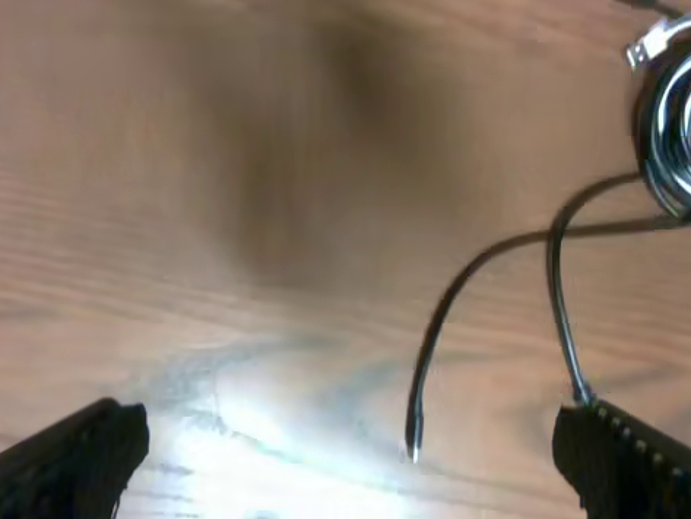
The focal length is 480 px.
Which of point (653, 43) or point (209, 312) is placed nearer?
point (209, 312)

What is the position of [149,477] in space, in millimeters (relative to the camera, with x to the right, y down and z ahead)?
(-104, 115, 251)

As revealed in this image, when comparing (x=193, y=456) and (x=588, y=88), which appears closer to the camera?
(x=193, y=456)

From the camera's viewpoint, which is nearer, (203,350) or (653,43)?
(203,350)

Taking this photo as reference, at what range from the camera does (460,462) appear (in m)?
0.268

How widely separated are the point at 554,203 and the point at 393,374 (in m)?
0.140

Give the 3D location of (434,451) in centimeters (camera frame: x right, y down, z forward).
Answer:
(5.1, 10.8, 26.7)

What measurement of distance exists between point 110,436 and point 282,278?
0.567 ft

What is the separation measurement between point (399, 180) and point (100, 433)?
0.703 ft

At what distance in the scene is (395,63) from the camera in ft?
0.909

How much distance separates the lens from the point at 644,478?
7.6 centimetres

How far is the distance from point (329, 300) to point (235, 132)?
0.107 metres

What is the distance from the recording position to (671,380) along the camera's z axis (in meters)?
0.283

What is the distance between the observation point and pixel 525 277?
277 millimetres

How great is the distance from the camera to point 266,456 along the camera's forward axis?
0.846ft

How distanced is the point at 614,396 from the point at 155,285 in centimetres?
27.3

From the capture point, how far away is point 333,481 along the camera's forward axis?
261 mm

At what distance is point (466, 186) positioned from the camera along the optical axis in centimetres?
27.7

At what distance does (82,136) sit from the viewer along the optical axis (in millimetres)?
257

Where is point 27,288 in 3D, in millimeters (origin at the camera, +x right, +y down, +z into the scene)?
(-167, 15, 250)

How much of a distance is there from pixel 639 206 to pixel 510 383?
13.5cm
